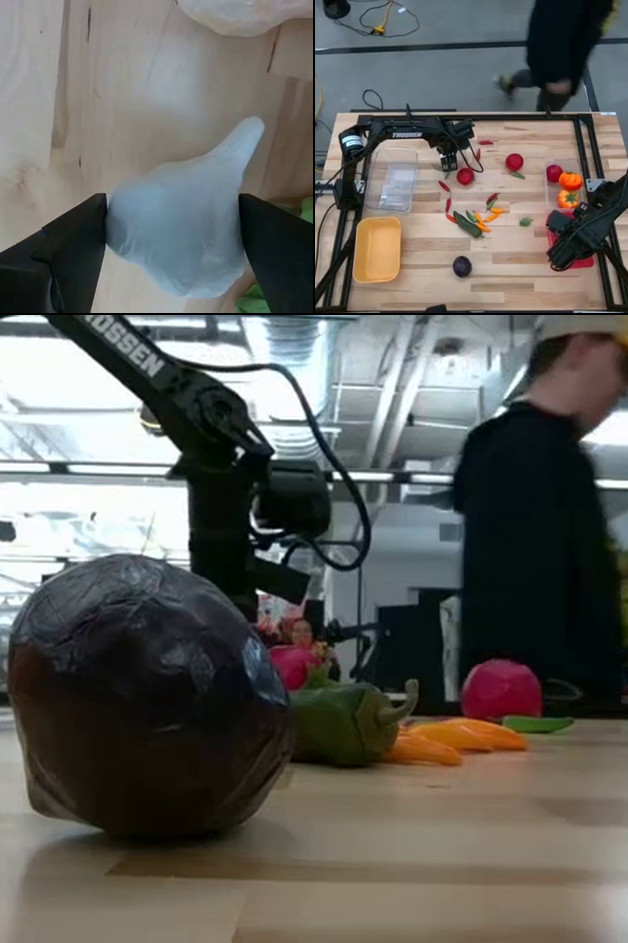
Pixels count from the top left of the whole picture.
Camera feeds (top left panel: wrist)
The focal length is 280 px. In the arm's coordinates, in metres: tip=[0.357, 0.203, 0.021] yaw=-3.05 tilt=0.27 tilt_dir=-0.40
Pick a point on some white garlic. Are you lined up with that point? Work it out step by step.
White garlic: at (183, 221)
Going straight down, the gripper lands at: (173, 208)
Gap right in the image ≈ 0.005 m
Gap up in the image ≈ 0.000 m
Image right, in the arm's axes = (cos(yaw), sin(yaw)) = (cos(-3.05), sin(-3.05)) = (-0.996, -0.091)
Image up, in the arm's axes = (-sin(yaw), cos(yaw)) = (0.091, -0.996)
Move = gap right × image right + gap up × image up = 0.005 × (-0.996, -0.091) + 0.000 × (0.091, -0.996) = (-0.005, 0.000) m
New position = tip + move = (0.357, 0.203) + (-0.005, 0.000) = (0.352, 0.203) m
Length of the move = √((-0.005)² + 0.000²) = 0.005 m
Lined up (within 0.02 m)? 0.005 < 0.02, so yes
